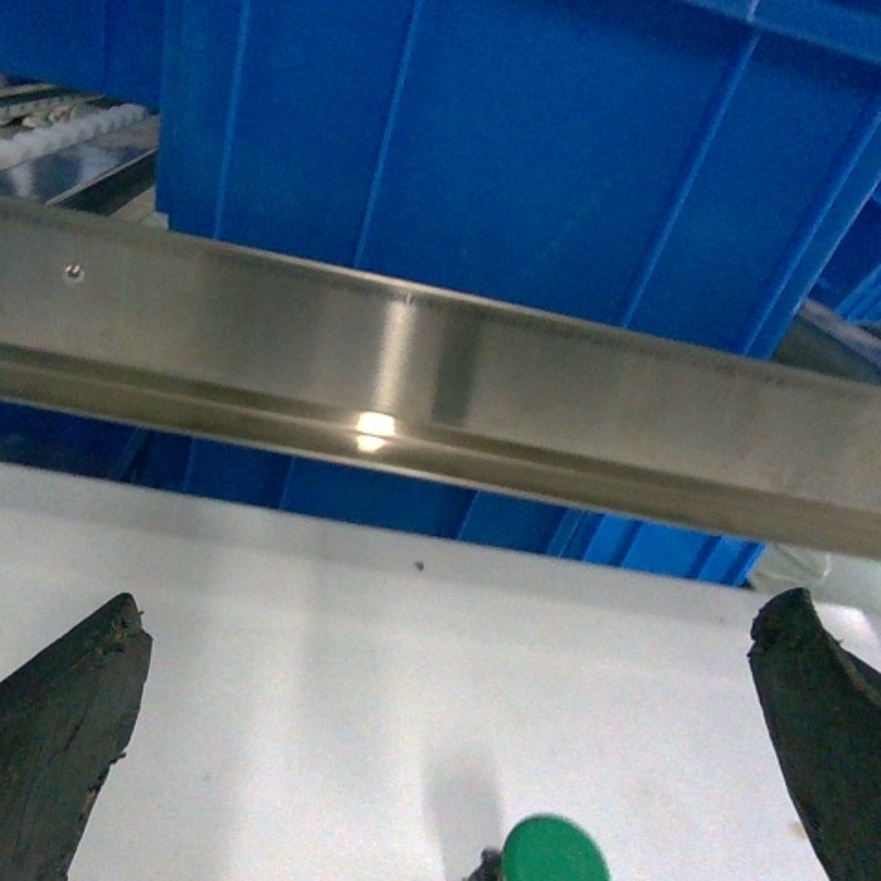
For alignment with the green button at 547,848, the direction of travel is right.
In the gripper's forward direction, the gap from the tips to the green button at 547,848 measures 0.07 m.
